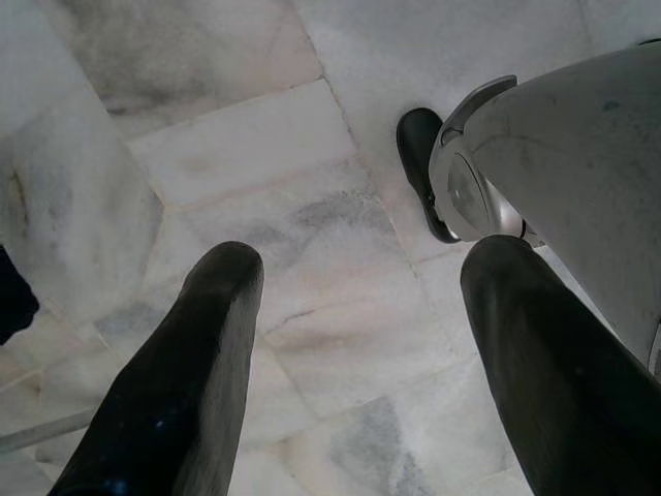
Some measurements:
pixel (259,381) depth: 70.3 cm
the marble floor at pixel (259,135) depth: 57.4 cm
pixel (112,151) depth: 59.6 cm
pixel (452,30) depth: 51.8 cm
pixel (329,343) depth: 66.7 cm
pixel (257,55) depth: 54.1 cm
